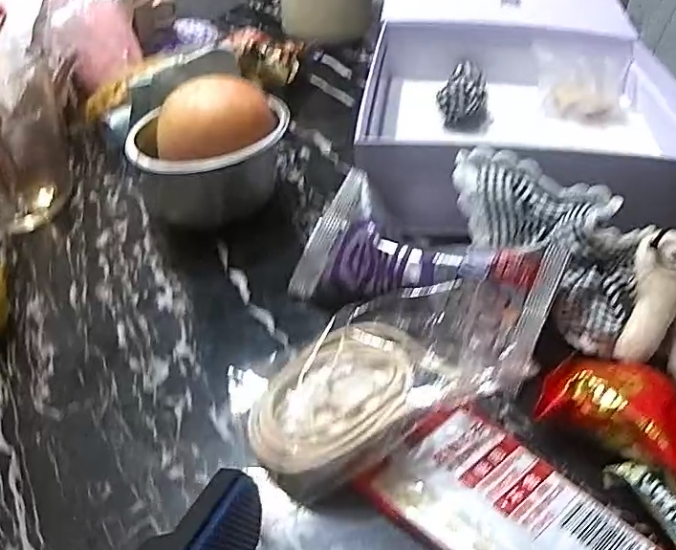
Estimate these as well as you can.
[request] Is point <413, 455> located more distant from the camera compared to point <170, 85>? Write 1 for yes and 0 for no.
[reply] 0
[request] Is point <561, 346> located more distant from the camera compared to point <609, 505>? Write 1 for yes and 0 for no.
[reply] 1
[request] Is point <513, 465> located more distant from the camera compared to point <281, 133>? Write 1 for yes and 0 for no.
[reply] 0
